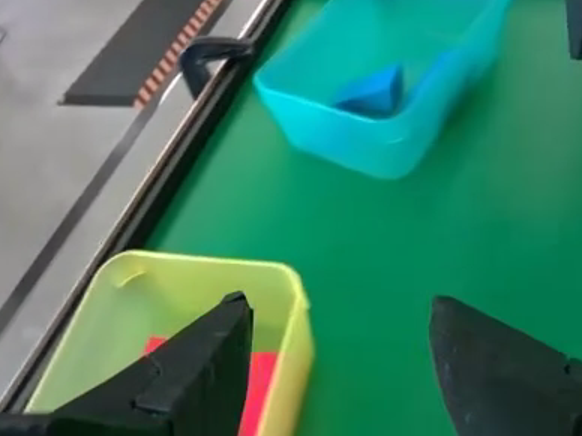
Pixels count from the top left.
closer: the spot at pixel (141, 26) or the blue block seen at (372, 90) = The blue block seen at (372, 90)
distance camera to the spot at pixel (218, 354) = 7.7 cm
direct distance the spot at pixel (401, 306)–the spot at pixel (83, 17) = 283.8 cm
